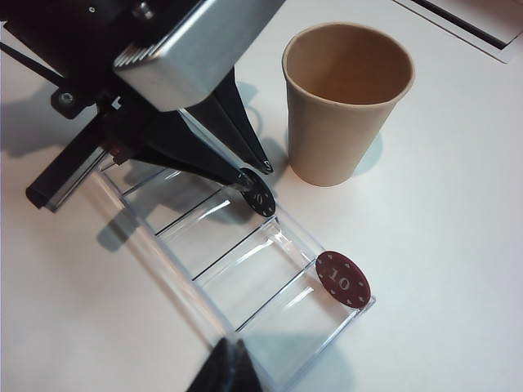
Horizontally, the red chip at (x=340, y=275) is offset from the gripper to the right.
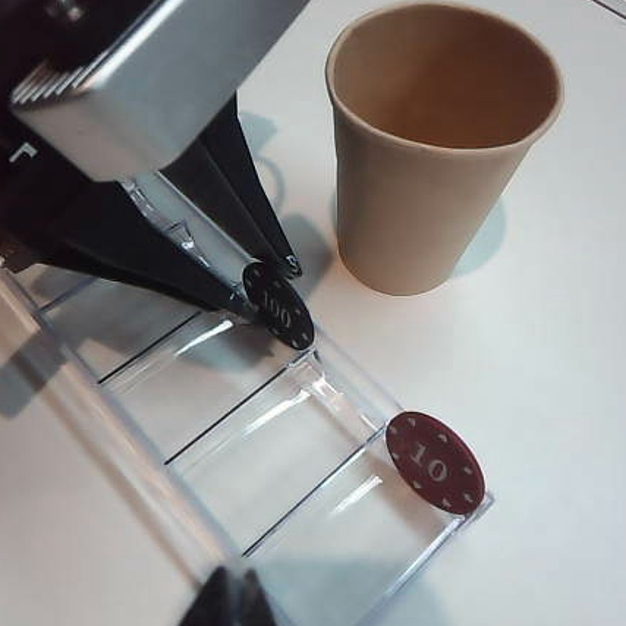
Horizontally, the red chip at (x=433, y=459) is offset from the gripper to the right.
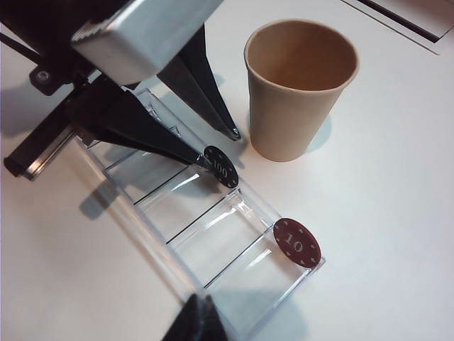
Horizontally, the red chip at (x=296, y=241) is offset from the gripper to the right.
